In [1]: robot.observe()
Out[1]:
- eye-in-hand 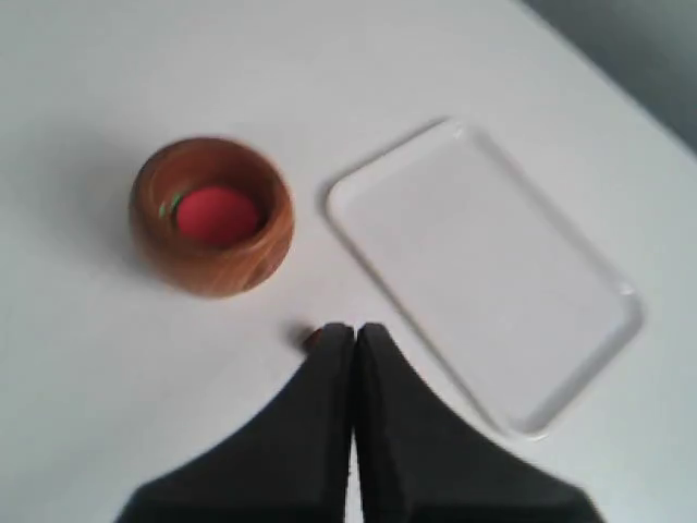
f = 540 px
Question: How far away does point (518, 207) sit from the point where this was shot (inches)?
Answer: 20.9 inches

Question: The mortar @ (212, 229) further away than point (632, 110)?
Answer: no

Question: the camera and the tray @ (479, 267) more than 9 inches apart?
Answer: yes

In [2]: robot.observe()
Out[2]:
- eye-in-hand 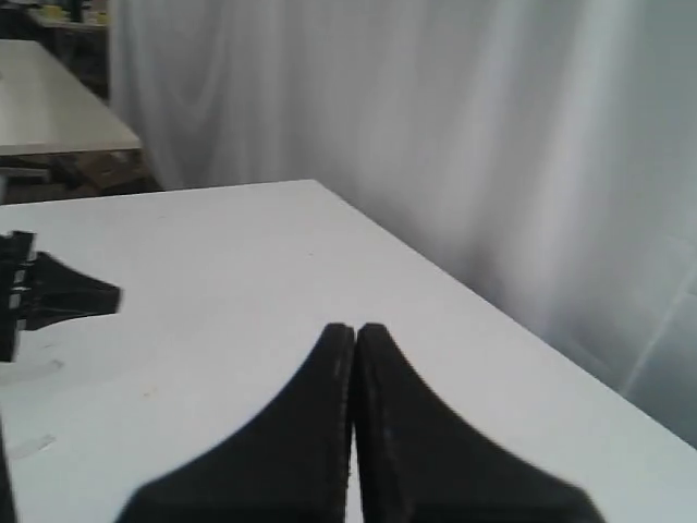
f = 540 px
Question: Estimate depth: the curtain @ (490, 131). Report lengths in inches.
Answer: 36.2 inches

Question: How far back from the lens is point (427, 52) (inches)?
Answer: 38.8 inches

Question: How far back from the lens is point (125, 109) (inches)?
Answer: 93.5 inches

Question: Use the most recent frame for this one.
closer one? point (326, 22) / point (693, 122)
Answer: point (693, 122)

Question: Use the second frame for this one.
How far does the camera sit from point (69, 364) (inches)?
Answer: 25.3 inches

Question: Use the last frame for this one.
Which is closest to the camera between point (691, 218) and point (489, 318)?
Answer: point (691, 218)

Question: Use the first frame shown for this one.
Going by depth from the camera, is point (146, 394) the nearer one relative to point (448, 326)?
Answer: yes

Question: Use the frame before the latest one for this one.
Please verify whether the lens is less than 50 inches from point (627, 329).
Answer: yes

